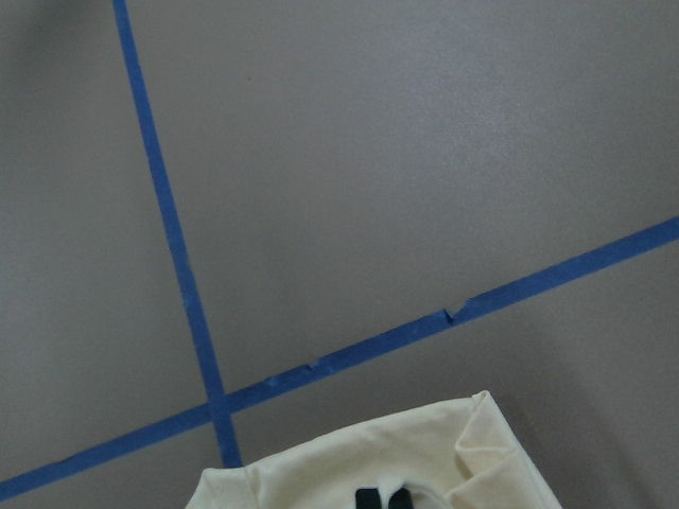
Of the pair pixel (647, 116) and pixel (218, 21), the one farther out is pixel (218, 21).
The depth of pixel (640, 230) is 9.2 in.
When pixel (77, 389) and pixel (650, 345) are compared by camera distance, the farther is pixel (77, 389).
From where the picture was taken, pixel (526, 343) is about 9.1 in away.
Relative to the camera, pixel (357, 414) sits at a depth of 9.5 in.
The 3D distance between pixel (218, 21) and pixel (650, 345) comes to 12.6 in.
